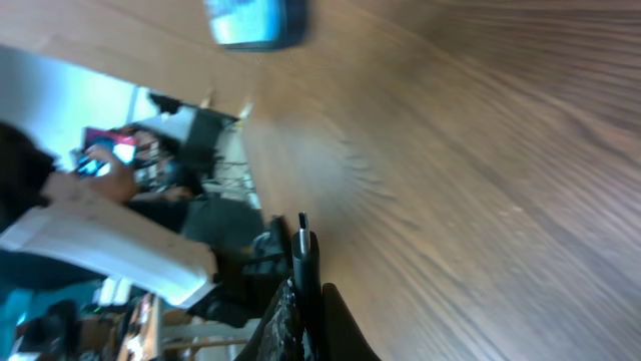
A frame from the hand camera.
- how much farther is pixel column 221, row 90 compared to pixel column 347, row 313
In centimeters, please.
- 71.6 cm
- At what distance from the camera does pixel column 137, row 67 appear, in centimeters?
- 69.2 cm
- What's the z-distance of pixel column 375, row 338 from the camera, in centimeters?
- 35.9 cm
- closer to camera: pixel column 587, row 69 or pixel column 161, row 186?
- pixel column 587, row 69
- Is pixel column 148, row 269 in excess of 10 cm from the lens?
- yes
